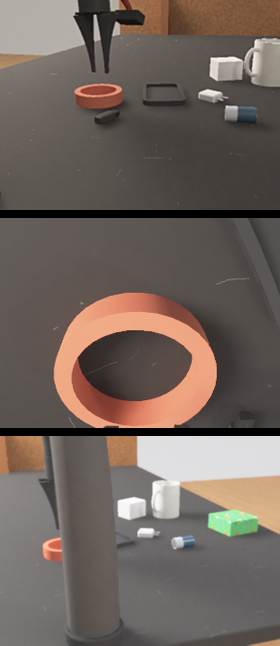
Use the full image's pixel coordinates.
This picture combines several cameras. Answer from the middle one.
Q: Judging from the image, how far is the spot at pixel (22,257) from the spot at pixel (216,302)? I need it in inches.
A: 4.6 in
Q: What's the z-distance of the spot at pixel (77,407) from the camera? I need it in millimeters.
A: 175 mm
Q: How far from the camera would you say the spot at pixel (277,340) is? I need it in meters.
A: 0.183 m
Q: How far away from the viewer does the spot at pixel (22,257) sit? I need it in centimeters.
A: 15.0 cm
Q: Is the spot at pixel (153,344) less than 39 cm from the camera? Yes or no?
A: Yes
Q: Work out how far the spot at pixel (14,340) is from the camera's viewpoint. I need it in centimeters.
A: 17.8 cm
